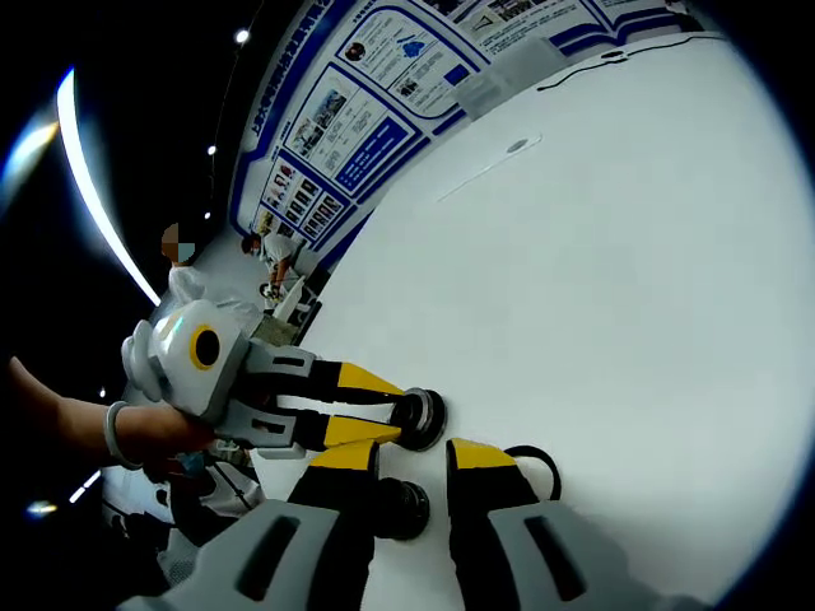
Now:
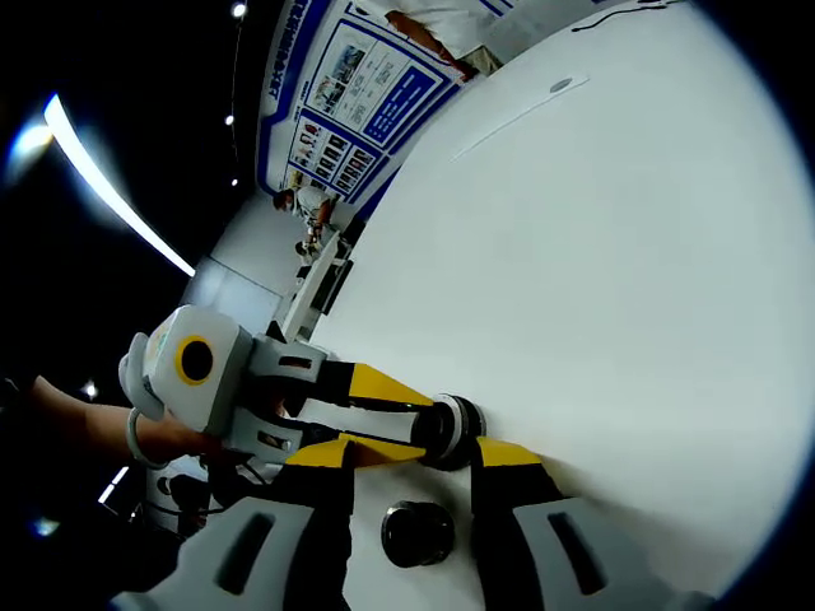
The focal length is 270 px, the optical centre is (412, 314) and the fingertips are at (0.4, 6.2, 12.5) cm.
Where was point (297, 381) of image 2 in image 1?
[290, 376]
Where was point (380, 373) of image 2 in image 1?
[362, 369]
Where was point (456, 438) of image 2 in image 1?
[423, 421]
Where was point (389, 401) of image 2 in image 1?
[370, 391]
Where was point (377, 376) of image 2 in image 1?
[360, 371]
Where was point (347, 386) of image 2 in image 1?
[336, 379]
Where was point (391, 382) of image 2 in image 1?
[372, 376]
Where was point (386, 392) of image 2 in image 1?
[368, 384]
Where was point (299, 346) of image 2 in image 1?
[290, 349]
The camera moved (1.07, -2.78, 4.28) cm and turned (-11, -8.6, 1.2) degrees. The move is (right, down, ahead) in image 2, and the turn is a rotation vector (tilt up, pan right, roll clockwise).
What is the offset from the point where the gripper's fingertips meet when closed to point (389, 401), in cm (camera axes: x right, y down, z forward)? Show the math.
Same point in image 1: (370, 391)
Lens distortion: small
Without the rotation = (370, 391) rotated by (11, 8.6, -1.2) degrees = (413, 337)
Disparity in y = 337 - 401 = -64 px
Pixels from centre = 337 - 314 = 23 px
Depth = (focal length * move down - pixels from centre * move ahead) / disparity = (270 * (-2.78) - 23 * 4.28) / (-64) = (-750.6 - 98.44) / (-64) = -849.04 / (-64) = 13.3 cm
Right of the camera = (x - centre x) * depth / focal length = (389 - 412) * 13.3 / 270 = -1.1 cm
Down from the camera = (y - centre y) * depth / focal length = (401 - 314) * 13.3 / 270 = 4.3 cm
From the fingertips = (right, down, depth) - fingertips = (-1.1, 4.3, 13.3) - (0.4, 6.2, 12.5) = (-1.5, -1.9, 0.8) cm
Is that point where the fingertips would close? maybe
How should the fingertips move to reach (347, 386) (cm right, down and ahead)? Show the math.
Same point in image 1: (336, 379)
Lens distortion: small
Without the rotation = (336, 379) rotated by (11, 8.6, -1.2) degrees = (381, 326)
Disparity in y = 326 - 386 = -60 px
Pixels from centre = 326 - 314 = 12 px
Depth = (focal length * move down - pixels from centre * move ahead) / disparity = (270 * (-2.78) - 12 * 4.28) / (-60) = (-750.6 - 51.36) / (-60) = -801.96 / (-60) = 13.4 cm
Right of the camera ≈ -3.4 cm
Down from the camera ≈ 3.7 cm
From the fingertips = (right, down, depth) - fingertips = (-3.4, 3.7, 13.4) - (0.4, 6.2, 12.5) = (-3.8, -2.5, 0.9) cm
Is that point where the fingertips would close? no
